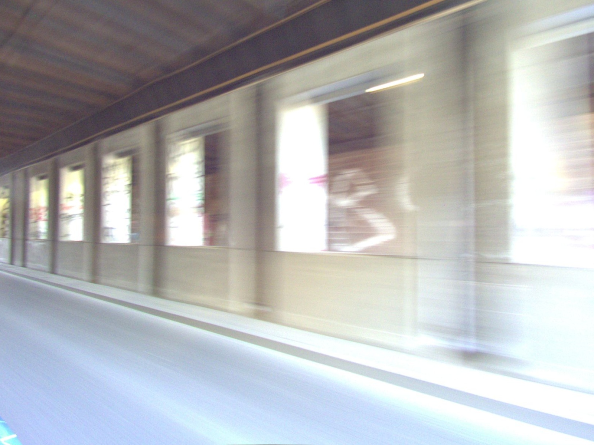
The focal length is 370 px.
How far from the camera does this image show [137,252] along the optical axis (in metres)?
8.21

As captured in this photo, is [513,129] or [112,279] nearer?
[513,129]

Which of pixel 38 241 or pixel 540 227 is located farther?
pixel 38 241

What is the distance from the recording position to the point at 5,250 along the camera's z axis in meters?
15.1

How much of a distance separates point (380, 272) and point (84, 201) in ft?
29.7

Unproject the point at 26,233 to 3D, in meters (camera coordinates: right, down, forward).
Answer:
(-10.38, 0.43, 13.55)

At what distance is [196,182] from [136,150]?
7.19 feet

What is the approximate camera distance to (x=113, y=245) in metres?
9.26

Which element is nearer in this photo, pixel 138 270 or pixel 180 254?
pixel 180 254

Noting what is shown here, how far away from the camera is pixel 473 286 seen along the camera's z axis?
13.5ft

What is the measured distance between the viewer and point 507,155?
13.2ft

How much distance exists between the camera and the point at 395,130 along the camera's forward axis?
445cm

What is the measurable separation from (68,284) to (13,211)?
7804 mm

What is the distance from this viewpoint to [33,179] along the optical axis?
525 inches

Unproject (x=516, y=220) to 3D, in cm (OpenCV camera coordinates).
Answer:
(214, -2, 378)

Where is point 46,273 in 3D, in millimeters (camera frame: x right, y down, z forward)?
(-8364, 1680, 11879)

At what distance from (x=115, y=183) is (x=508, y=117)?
8.99 metres

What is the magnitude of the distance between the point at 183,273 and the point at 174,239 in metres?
0.76

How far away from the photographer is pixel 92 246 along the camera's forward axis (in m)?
10.1

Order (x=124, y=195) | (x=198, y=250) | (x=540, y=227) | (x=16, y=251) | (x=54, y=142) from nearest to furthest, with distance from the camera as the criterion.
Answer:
1. (x=540, y=227)
2. (x=198, y=250)
3. (x=124, y=195)
4. (x=54, y=142)
5. (x=16, y=251)

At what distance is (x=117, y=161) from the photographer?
9.64m

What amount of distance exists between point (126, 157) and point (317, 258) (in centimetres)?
656

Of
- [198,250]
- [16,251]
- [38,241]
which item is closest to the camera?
[198,250]
